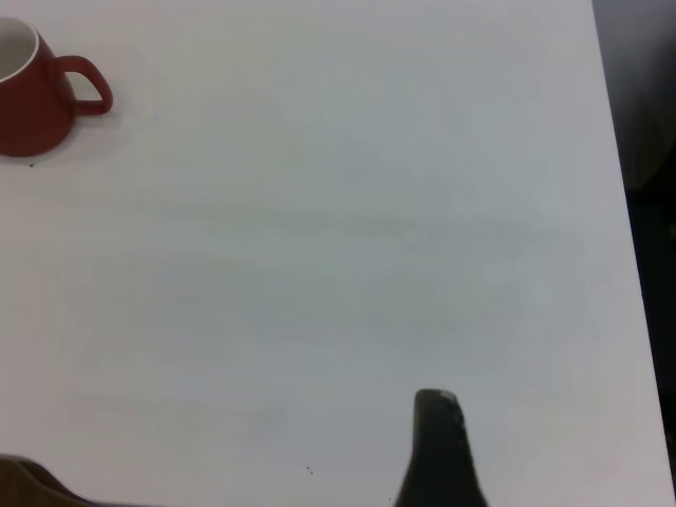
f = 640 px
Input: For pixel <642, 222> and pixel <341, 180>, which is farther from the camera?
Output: Pixel <642, 222>.
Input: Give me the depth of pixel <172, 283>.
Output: 20 inches.
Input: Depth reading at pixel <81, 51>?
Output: 25 inches.
